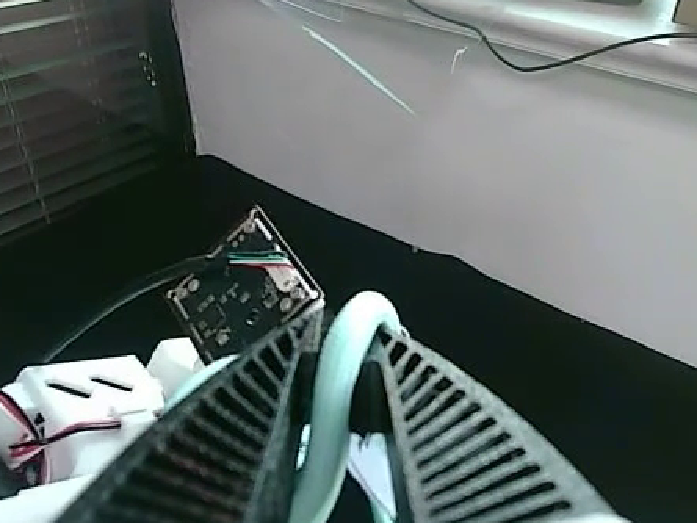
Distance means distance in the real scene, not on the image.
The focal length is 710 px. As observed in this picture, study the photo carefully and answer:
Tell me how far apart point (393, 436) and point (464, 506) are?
0.060ft

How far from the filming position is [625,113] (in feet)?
1.635

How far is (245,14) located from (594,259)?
41.6 cm

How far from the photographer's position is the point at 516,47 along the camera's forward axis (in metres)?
0.521

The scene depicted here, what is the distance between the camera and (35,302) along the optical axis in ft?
2.255

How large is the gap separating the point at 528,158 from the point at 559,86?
74 mm

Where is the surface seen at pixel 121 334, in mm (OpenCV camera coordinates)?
(-204, 65, 652)

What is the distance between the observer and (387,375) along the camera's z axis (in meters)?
0.119

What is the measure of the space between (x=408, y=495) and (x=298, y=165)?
0.704 meters

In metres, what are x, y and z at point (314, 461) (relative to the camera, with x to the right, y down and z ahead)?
(-0.006, 0.034, 0.124)

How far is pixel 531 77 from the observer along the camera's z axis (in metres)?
0.531

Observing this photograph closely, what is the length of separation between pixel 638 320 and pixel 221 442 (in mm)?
557

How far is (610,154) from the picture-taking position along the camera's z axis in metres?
0.525

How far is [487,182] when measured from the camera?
62.0 cm

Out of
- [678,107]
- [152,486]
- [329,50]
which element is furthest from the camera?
[329,50]

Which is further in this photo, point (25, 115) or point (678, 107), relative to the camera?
point (25, 115)

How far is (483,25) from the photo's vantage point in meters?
0.527

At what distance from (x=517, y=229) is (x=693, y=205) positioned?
0.157m

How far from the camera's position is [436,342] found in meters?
0.630

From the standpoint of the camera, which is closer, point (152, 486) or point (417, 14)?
point (152, 486)

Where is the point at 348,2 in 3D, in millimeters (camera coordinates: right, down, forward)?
(0, -223, 598)

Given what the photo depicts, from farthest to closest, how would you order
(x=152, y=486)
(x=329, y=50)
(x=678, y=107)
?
(x=329, y=50) > (x=678, y=107) > (x=152, y=486)
